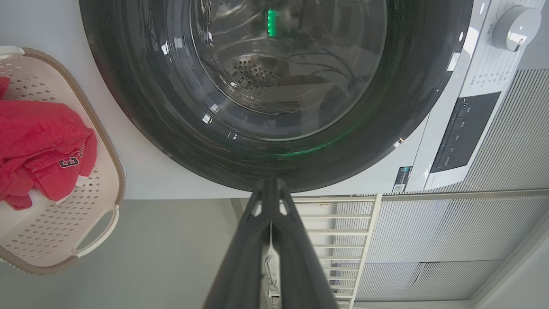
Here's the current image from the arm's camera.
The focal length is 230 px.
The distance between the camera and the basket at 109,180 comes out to 41.9 cm.
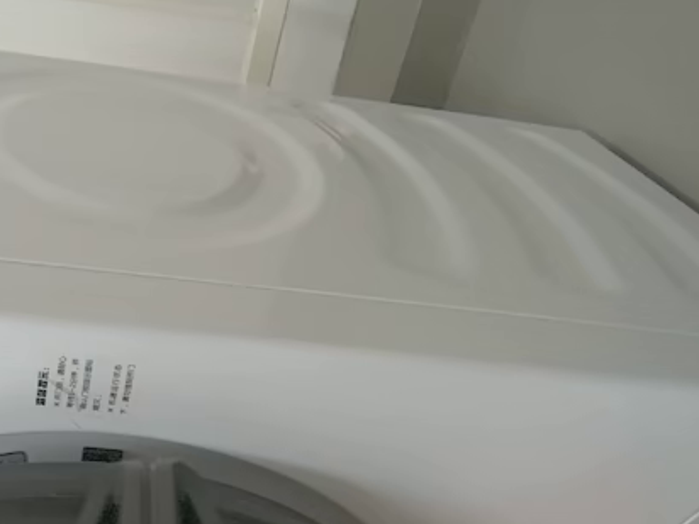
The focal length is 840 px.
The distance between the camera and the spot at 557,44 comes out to 97.3 cm.
